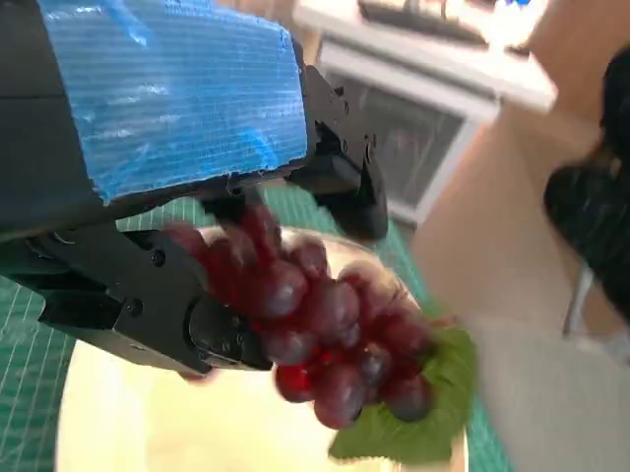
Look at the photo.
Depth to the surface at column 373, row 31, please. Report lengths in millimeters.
Roughly 1034 millimeters
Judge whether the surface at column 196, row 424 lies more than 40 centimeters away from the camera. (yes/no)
No
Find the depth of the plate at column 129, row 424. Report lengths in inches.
Roughly 9.4 inches
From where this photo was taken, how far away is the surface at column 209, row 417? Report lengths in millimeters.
Roughly 256 millimeters
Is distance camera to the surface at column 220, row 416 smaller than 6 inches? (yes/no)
No
